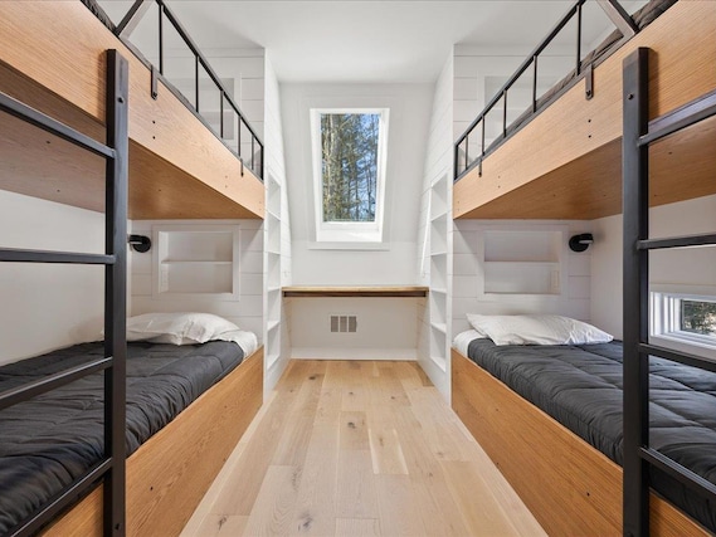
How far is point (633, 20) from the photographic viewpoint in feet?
3.63

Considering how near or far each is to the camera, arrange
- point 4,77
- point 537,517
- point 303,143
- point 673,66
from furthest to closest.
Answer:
point 303,143
point 537,517
point 673,66
point 4,77

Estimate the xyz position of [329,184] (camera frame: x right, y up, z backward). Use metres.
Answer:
(-0.34, 0.96, -4.50)

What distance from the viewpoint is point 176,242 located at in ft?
11.3

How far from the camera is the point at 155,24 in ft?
9.04

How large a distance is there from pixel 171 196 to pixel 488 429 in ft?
7.09

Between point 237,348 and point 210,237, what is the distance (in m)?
1.39

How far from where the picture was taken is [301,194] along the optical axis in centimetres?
420

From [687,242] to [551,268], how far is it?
270cm

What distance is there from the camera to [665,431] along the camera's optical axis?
1101mm

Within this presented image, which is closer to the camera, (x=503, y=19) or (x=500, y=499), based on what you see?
(x=500, y=499)

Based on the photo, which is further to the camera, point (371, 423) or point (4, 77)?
point (371, 423)

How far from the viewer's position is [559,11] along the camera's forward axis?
281 centimetres

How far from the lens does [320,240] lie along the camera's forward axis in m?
4.54

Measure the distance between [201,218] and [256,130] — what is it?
830 mm

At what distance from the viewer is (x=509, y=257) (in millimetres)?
3524

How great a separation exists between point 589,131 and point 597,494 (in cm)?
113

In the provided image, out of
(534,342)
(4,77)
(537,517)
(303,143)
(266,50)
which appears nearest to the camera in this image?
(4,77)

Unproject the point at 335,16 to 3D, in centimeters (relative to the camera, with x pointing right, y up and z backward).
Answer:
(-16, 174, -274)

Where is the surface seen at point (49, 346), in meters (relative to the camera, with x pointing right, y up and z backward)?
(-1.86, -0.47, -2.32)

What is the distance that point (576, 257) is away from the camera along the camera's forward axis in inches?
126

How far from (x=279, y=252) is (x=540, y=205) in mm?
2281

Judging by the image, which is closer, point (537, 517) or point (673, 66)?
point (673, 66)
